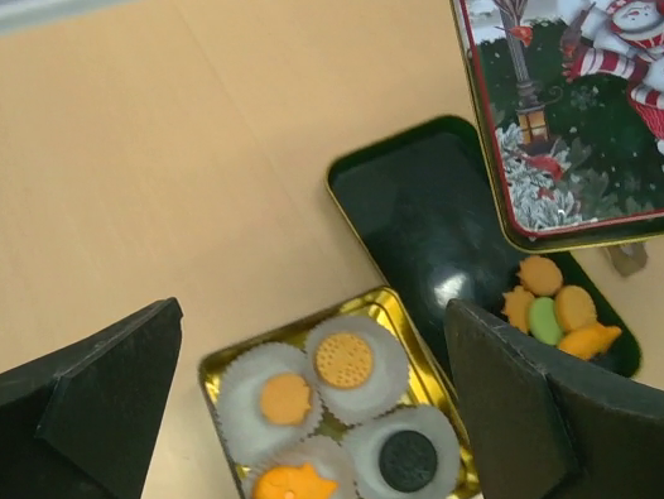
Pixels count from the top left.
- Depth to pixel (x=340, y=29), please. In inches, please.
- Somewhere near 23.3 in.
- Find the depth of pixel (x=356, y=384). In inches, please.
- 16.0 in, roughly.
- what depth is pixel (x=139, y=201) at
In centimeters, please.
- Pixel (x=139, y=201) sits about 46.5 cm away.
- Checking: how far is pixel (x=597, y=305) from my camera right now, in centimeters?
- 46.3 cm, roughly.
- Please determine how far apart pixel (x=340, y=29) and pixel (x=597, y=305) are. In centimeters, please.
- Around 41.7 cm.
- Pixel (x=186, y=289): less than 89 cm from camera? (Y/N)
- Y
